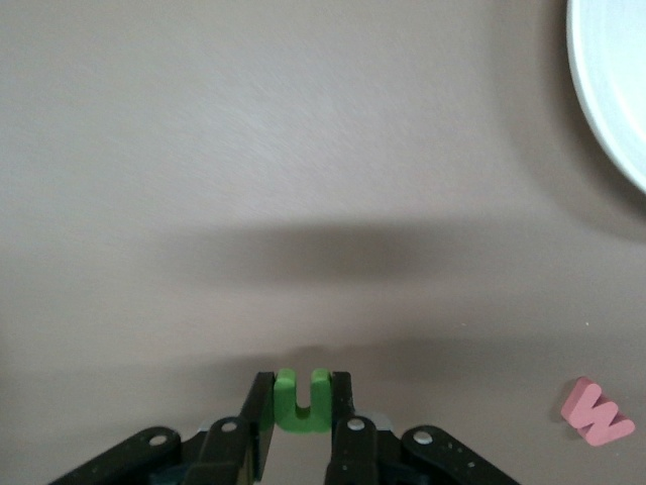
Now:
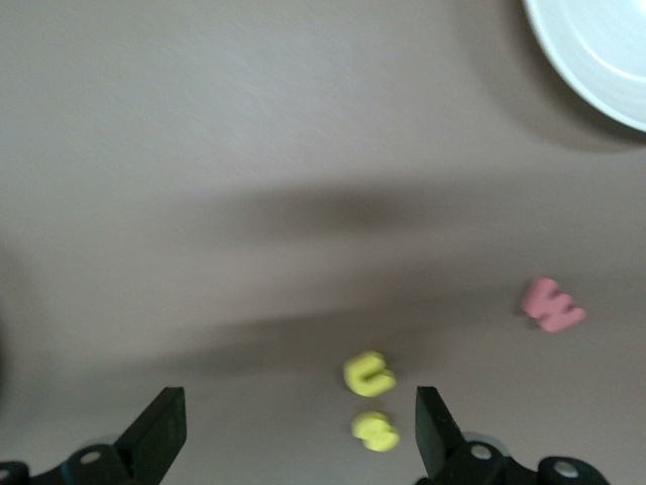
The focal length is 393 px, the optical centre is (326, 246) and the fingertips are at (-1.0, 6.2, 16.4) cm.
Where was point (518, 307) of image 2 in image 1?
[556, 412]
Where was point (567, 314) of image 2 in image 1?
[613, 426]
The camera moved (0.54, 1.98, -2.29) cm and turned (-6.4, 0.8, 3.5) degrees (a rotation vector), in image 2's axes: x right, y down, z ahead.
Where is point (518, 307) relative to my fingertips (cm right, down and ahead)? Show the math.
Match in image 1: (556, 412)
Lens distortion: small
Without the rotation = (556, 412) rotated by (6.4, -0.8, -3.5) degrees = (548, 348)
Disparity in y = 348 − 307 = 41 px
Pixels from centre = 348 − 246 = 102 px
Depth = (focal length × move down − pixels from centre × move ahead) ÷ disparity = (393 × 1.98 − 102 × (-2.29)) ÷ 41 = (778.14 − (-233.58)) ÷ 41 = 1011.72 ÷ 41 = 24.7 cm
Right of the camera = (x − centre x) × depth ÷ focal length = (518 − 326) × 24.7 ÷ 393 = 12.1 cm
Down from the camera = (y − centre y) × depth ÷ focal length = (307 − 246) × 24.7 ÷ 393 = 3.8 cm
Offset = (right, down, depth) − fingertips = (12.1, 3.8, 24.7) − (-1.0, 6.2, 16.4) = (13.1, -2.4, 8.3) cm
Would closing now pinch that exact spot? no
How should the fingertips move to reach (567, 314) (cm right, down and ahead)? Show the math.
Match in image 1: (613, 426)
Lens distortion: small
Without the rotation = (613, 426) rotated by (6.4, -0.8, -3.5) degrees = (602, 357)
Disparity in y = 357 − 314 = 43 px
Pixels from centre = 357 − 246 = 111 px
Depth = (focal length × move down − pixels from centre × move ahead) ÷ disparity = (393 × 1.98 − 111 × (-2.29)) ÷ 43 = (778.14 − (-254.19)) ÷ 43 = 1032.33 ÷ 43 = 24.0 cm
Right of the camera ≈ 14.9 cm
Down from the camera ≈ 4.2 cm
Offset = (right, down, depth) − fingertips = (14.9, 4.2, 24.0) − (-1.0, 6.2, 16.4) = (15.9, -2.0, 7.6) cm
Would closing now pinch that exact spot? no
